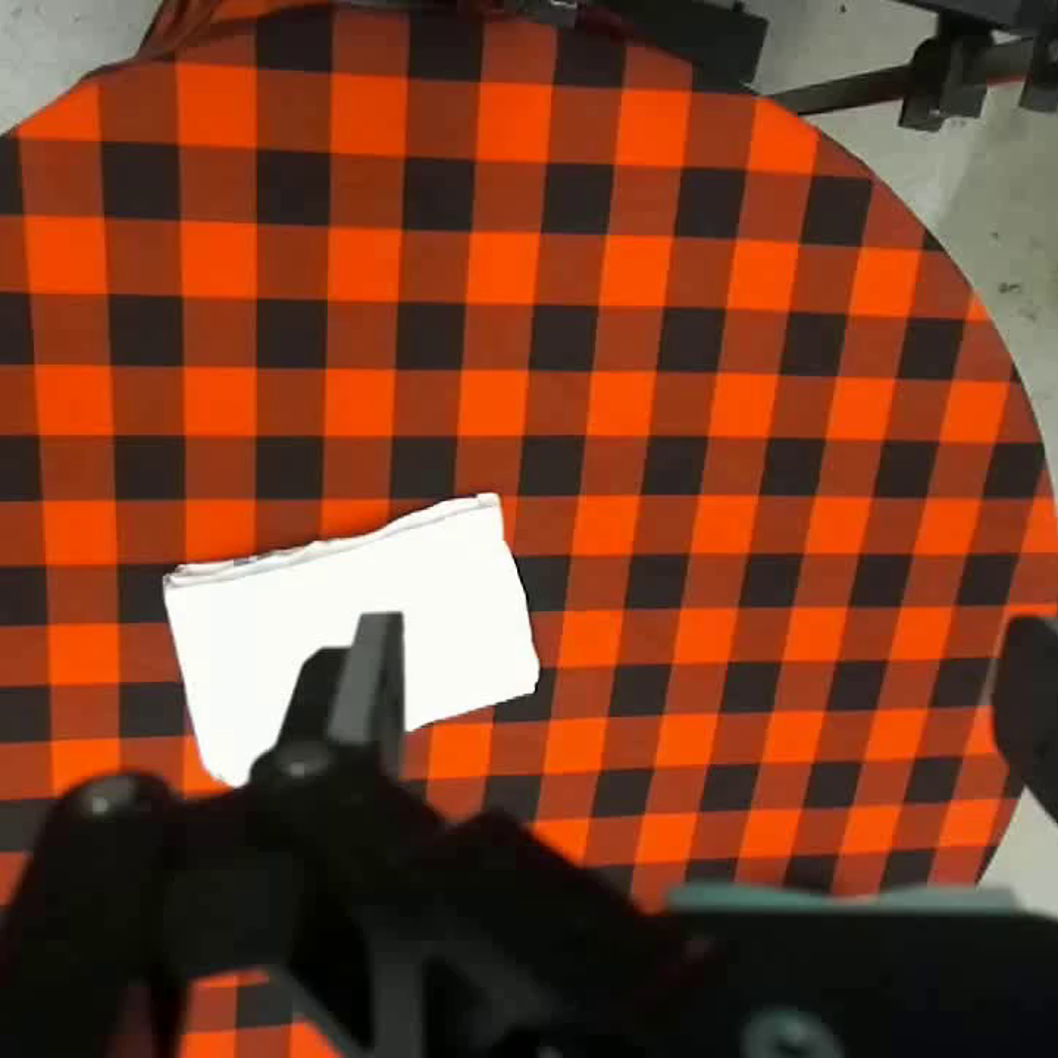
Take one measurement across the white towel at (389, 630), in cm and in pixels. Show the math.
Real size ≈ 22.1 cm
Endpoints: (183, 681), (525, 598)
Apparent size = √((525 − 183)² + (681 − 598)²) = 352 px
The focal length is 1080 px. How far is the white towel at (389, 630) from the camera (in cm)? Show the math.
Depth = focal length × real size / apparent size = 1080 × 22.1 / 352 = 67.8 cm
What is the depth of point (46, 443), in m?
0.62
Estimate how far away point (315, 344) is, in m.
0.63
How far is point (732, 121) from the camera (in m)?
0.62
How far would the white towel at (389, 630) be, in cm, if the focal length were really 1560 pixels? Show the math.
Depth = focal length × real size / apparent size = 1560 × 22.1 / 352 = 97.9 cm
